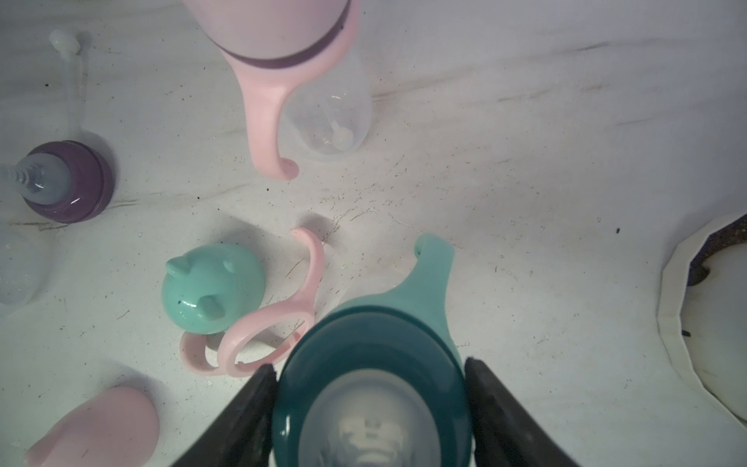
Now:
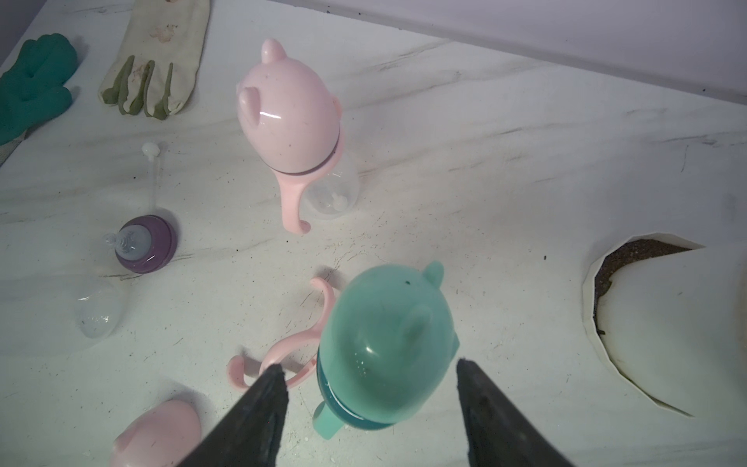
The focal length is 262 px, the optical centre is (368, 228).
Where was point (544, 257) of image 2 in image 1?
[616, 230]
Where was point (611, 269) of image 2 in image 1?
[706, 250]
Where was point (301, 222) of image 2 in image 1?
[284, 159]
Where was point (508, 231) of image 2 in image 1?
[573, 192]
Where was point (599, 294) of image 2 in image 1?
[689, 284]
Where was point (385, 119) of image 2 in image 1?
[412, 17]
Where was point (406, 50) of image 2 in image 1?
out of view
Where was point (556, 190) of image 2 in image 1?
[645, 138]
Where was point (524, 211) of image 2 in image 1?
[598, 165]
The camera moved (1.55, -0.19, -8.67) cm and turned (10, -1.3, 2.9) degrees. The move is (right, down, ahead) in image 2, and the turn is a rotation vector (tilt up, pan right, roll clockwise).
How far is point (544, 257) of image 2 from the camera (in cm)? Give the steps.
Match in image 1: (616, 230)
Lens distortion: small
With the camera's turn undone = (616, 230) rotated by (-10, 1.3, -2.9) degrees = (632, 264)
Parallax in x = 632 - 544 = 88 px
Pixels from centre = 632 - 368 = 264 px
Depth = (focal length * move right - pixels from centre * move ahead) / parallax = (262 * 1.55 - 264 * (-8.67)) / 88 = (406.1 - (-2288.88)) / 88 = 2694.98 / 88 = 30.6 cm
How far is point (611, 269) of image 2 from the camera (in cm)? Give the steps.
Match in image 1: (706, 250)
Lens distortion: small
With the camera's turn undone = (706, 250) rotated by (-10, 1.3, -2.9) degrees = (733, 280)
Parallax in x = 733 - 611 = 122 px
Pixels from centre = 733 - 368 = 365 px
Depth = (focal length * move right - pixels from centre * move ahead) / parallax = (262 * 1.55 - 365 * (-8.67)) / 122 = (406.1 - (-3164.55)) / 122 = 3570.65 / 122 = 29.3 cm
